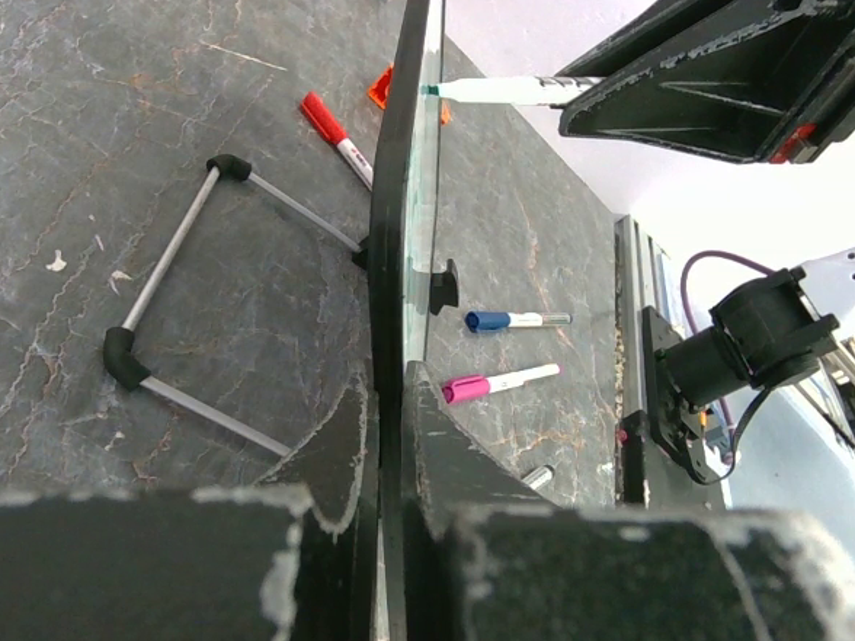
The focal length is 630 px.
Question: After trading the spots of the red marker at (313, 106) and the white marker at (502, 90), which way would the red marker at (313, 106) have moved in the picture, left or right?
Answer: right

Question: If a crop box centered on the red marker at (313, 106) were slid until it was centered on the white marker at (502, 90), would it slide left or right?
Answer: right

Question: Would a depth camera at this viewpoint give the white marker at (502, 90) a lesser depth reading than the red marker at (313, 106)?
Answer: yes

